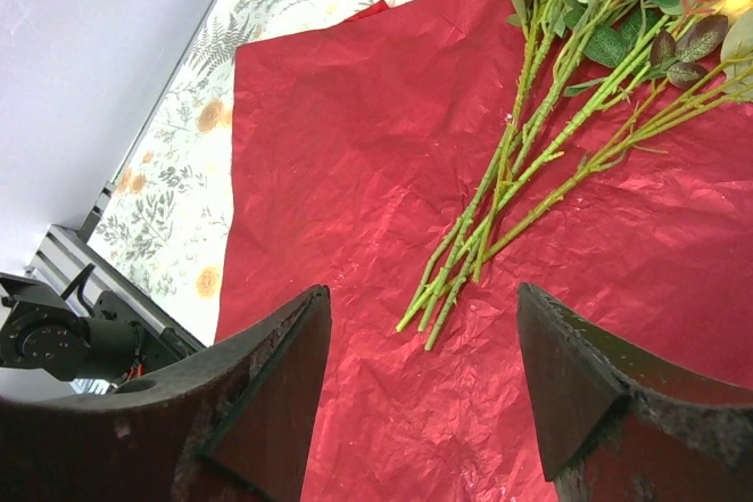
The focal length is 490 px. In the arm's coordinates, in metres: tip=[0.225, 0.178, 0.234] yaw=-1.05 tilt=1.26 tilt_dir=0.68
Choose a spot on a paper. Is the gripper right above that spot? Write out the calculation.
Paper: at (713, 248)
Spot straight below the gripper: (575, 360)
Offset right in the picture ≈ 0.095 m
Offset up in the picture ≈ 0.065 m
Picture right, in the arm's axes = (cos(yaw), sin(yaw)) = (cos(-1.05), sin(-1.05)) = (0.498, -0.867)
Picture up, in the arm's axes = (-sin(yaw), cos(yaw)) = (0.867, 0.498)
Move = offset right × picture right + offset up × picture up = 0.095 × (0.498, -0.867) + 0.065 × (0.867, 0.498) = (0.104, -0.050) m
Target = tip + move = (0.225, 0.178) + (0.104, -0.050) = (0.329, 0.128) m
Distance to move = √(0.104² + (-0.050)²) = 0.115 m
Lined up (within 0.02 m)? 0.115 ≥ 0.02, so no
